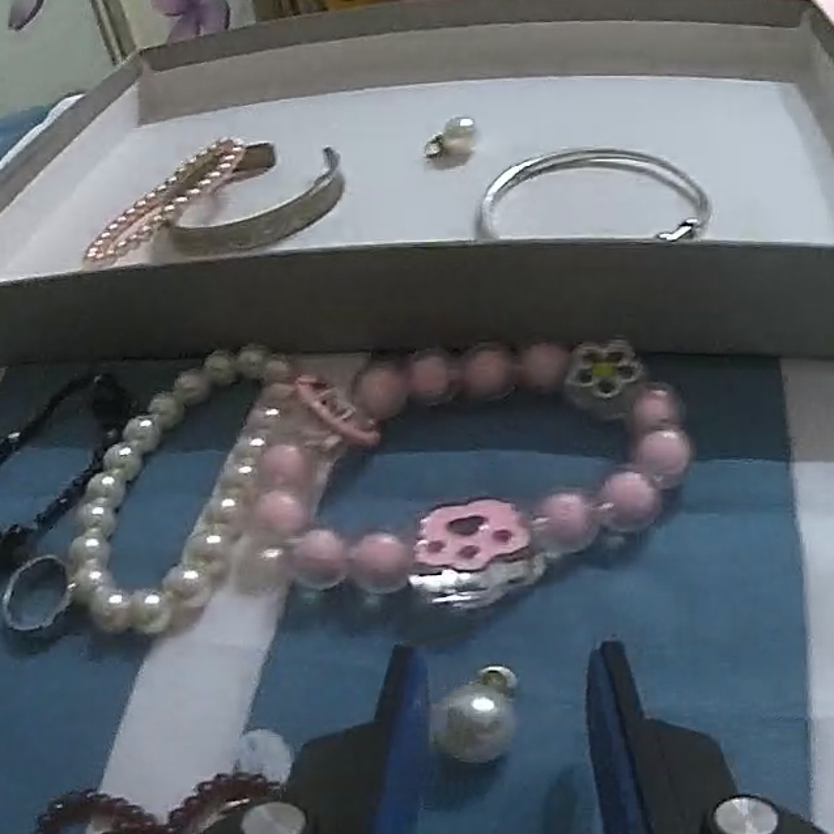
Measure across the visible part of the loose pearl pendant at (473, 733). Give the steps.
Physical size: about 1.5 cm
Edges: (473, 677), (473, 765)
Size in the image = 765 - 677 = 88 px
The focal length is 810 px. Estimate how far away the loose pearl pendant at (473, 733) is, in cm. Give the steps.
Depth = focal length * physical size / size in the image = 810 * 1.5 / 88 = 13.8 cm
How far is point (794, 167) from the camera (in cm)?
24.9
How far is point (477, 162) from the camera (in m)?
0.269
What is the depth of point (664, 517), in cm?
16.3
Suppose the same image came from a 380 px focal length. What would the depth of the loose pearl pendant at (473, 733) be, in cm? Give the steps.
Depth = focal length * physical size / size in the image = 380 * 1.5 / 88 = 6.5 cm
